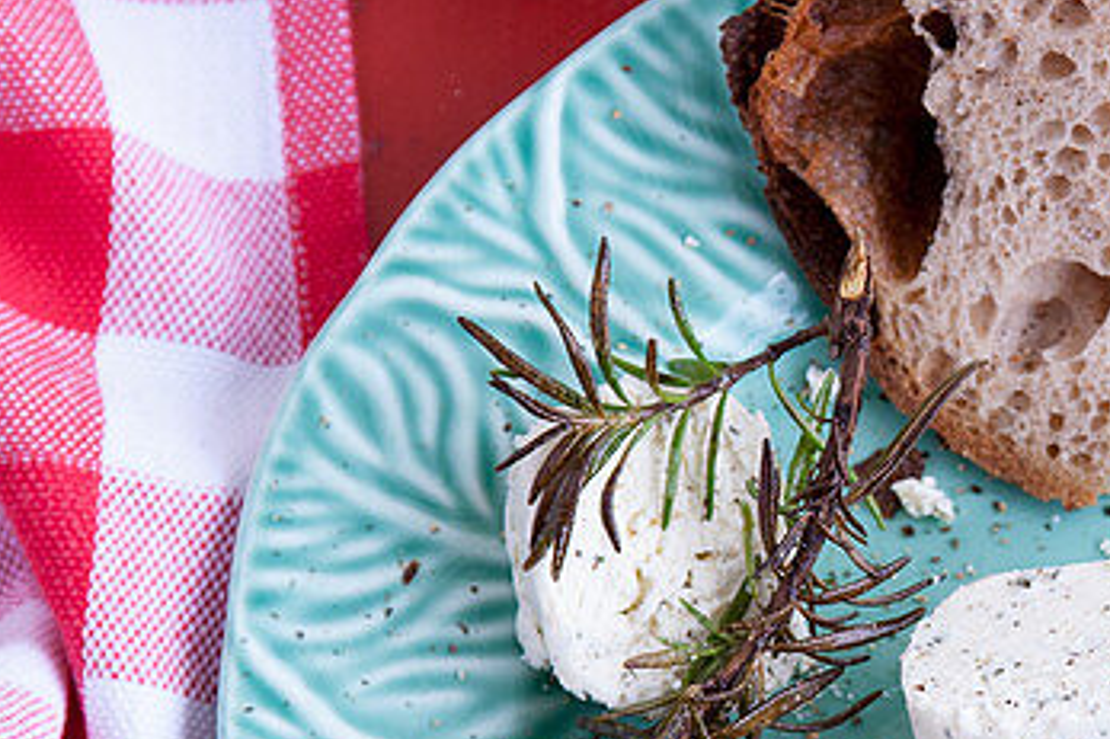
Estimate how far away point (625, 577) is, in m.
0.570
